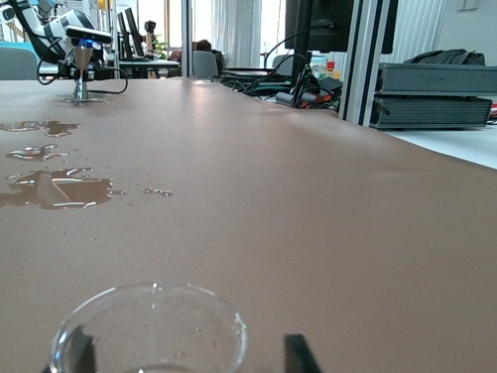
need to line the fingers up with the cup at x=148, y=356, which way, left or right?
left
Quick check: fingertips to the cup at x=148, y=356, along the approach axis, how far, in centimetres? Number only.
0.8
